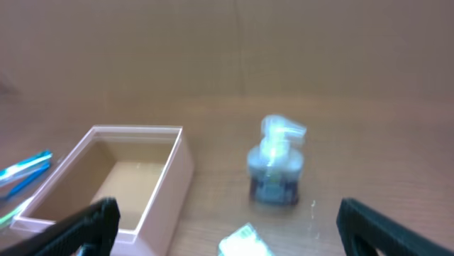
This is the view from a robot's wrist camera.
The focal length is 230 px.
What's the sideways correction so the jaws line up with the bottle?
2.6 in right to line up with the bottle.
How far does the hand need to go straight ahead to be even with the bottle?
Estimated 7.8 in.
